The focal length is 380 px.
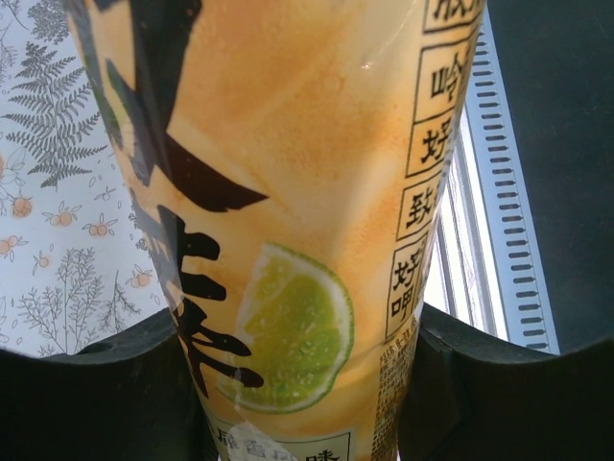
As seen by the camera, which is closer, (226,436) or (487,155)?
(226,436)

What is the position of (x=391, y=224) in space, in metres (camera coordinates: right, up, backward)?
(0.014, 0.001, -0.060)

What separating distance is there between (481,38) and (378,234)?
0.397m

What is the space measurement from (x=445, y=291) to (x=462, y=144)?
0.451 feet

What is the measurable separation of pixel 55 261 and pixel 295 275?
0.355 meters

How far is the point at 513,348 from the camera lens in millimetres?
74

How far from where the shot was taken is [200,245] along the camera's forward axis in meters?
0.060

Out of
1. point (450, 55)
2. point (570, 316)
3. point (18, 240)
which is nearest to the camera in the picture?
point (450, 55)

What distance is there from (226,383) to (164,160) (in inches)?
1.88

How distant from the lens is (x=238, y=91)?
46mm

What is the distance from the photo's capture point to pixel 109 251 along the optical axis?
1.106 ft

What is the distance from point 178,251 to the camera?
0.207 feet

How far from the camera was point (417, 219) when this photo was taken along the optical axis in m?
0.064

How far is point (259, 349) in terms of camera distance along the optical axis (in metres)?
0.069

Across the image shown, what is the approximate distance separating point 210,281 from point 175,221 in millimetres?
12

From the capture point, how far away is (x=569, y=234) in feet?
1.086

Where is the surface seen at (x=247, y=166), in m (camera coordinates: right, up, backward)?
(-0.008, 0.009, -0.051)

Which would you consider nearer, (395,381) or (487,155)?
(395,381)

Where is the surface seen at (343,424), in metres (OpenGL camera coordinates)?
(0.009, -0.042, -0.081)

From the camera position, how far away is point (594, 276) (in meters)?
0.324

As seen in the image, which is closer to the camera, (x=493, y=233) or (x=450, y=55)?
(x=450, y=55)

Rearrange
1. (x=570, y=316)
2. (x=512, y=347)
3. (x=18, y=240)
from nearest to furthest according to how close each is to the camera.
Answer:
(x=512, y=347)
(x=570, y=316)
(x=18, y=240)
